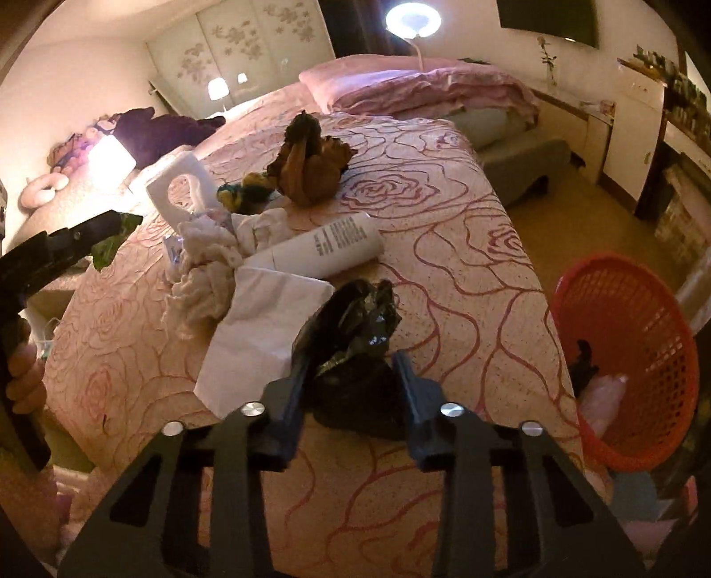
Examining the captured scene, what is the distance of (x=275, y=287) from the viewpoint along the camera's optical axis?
146mm

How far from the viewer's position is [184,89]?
2265 millimetres

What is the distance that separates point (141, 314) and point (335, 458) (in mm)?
219

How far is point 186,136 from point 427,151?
1625 mm

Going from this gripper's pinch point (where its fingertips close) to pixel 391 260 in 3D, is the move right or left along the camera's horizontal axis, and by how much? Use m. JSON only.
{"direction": "right", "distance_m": 0.024}

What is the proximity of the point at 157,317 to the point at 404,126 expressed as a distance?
0.357 metres

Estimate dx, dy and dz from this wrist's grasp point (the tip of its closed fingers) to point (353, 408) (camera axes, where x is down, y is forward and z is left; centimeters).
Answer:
(0.8, -3.1, 0.1)

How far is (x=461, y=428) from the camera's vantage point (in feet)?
0.222

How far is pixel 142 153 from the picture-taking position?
1064 mm

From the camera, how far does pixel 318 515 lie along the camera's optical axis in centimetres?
9.4

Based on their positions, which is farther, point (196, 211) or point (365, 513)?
point (196, 211)

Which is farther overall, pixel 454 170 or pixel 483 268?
pixel 454 170

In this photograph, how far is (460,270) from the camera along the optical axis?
159 mm

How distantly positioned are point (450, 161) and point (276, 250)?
18.8 centimetres

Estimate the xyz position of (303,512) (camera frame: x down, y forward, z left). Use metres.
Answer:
(0.103, 0.096, 0.023)

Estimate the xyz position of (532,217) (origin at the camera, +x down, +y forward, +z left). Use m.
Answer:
(-0.319, 0.947, -0.759)

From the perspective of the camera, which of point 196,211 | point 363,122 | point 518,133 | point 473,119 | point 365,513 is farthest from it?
point 518,133

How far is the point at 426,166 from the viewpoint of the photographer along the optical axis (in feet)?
0.783

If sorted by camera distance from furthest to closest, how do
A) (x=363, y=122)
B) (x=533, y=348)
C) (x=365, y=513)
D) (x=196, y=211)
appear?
(x=363, y=122), (x=196, y=211), (x=533, y=348), (x=365, y=513)

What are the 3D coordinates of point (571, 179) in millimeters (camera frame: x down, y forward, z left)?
(-609, 1030, -1180)

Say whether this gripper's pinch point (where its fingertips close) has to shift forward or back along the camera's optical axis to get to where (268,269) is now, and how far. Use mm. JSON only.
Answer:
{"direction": "forward", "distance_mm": 36}

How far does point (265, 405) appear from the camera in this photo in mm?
81

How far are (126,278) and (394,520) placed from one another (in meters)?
0.351

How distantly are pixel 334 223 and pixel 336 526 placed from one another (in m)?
0.175

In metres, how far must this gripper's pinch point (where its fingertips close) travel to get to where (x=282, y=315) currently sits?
0.046

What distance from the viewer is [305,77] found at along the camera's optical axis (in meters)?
1.406

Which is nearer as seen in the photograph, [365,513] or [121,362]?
[365,513]
